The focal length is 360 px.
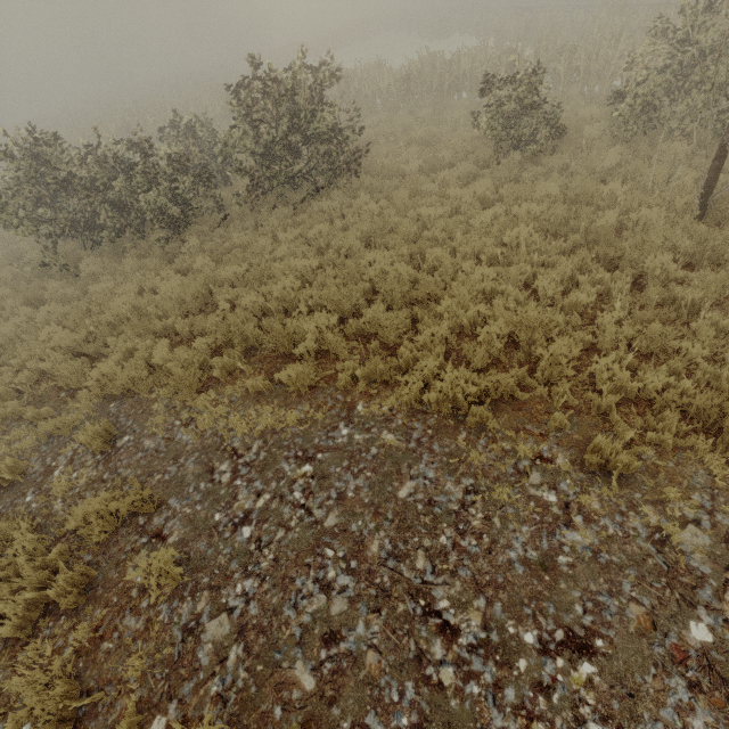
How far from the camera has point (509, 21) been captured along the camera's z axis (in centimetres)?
2611

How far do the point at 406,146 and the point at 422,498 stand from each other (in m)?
12.7

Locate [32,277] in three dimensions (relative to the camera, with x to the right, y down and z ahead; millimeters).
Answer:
(-10141, -2661, 11133)

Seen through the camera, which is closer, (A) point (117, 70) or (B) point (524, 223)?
(B) point (524, 223)

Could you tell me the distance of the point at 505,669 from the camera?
3258 millimetres

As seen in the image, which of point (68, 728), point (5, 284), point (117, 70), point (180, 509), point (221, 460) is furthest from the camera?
point (117, 70)

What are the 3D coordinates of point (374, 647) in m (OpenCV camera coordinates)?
(0.09, 2.75, 3.54)

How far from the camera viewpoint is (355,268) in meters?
7.50

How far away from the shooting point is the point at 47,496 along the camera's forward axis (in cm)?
549

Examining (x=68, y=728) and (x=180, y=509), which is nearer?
(x=68, y=728)

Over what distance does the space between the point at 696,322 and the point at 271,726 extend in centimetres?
726

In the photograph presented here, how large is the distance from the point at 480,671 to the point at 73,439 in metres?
6.96

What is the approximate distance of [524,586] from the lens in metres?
3.65

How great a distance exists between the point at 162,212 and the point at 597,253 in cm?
1118

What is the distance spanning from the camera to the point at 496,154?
1017cm

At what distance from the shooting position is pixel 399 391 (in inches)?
219

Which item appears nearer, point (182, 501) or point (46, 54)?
point (182, 501)

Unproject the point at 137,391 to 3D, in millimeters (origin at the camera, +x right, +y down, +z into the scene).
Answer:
(-3948, 465, 6332)

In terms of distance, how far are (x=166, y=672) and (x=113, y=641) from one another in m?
0.81

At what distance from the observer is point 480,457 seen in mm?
4684

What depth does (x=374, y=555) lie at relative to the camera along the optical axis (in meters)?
4.12

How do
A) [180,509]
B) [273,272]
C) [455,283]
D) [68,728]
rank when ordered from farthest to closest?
[273,272], [455,283], [180,509], [68,728]
